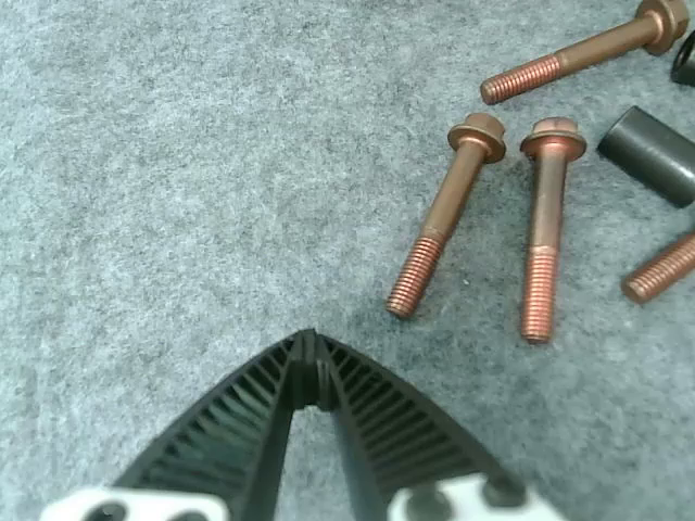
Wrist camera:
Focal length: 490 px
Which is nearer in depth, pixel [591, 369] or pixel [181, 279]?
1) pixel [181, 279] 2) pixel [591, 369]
2
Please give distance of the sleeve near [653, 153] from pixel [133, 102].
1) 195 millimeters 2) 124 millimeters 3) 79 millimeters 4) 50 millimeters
1
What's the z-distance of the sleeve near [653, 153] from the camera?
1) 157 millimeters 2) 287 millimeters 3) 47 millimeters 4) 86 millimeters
1
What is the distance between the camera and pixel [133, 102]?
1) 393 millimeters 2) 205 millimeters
2
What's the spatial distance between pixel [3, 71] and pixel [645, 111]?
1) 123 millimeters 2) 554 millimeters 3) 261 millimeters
3
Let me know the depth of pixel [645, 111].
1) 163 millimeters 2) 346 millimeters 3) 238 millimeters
1
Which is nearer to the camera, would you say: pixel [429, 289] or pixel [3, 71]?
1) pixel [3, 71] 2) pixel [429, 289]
2
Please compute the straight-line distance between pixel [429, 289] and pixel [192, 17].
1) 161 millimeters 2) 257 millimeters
1
